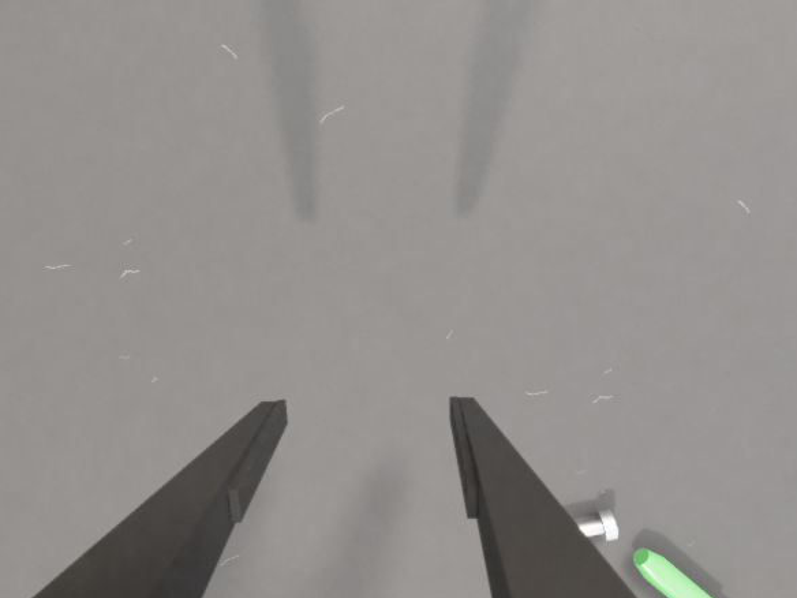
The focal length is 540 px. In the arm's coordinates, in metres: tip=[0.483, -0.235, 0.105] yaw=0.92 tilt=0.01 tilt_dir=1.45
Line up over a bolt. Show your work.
Bolt: at (601, 526)
Where the gripper would land: (376, 351)
Gap right in the image ≈ 0.072 m
Gap up in the image ≈ -0.060 m
Image right, in the arm's axes = (cos(yaw), sin(yaw)) = (cos(0.92), sin(0.92)) = (0.606, 0.796)
Image up, in the arm's axes = (-sin(yaw), cos(yaw)) = (-0.796, 0.606)
Move = gap right × image right + gap up × image up = 0.072 × (0.606, 0.796) + (-0.060) × (-0.796, 0.606) = (0.091, 0.021) m
Target = tip + move = (0.483, -0.235) + (0.091, 0.021) = (0.574, -0.214) m
Distance to move = √(0.091² + 0.021²) = 0.093 m
Lined up already (within 0.02 m)? 0.093 ≥ 0.02, so no
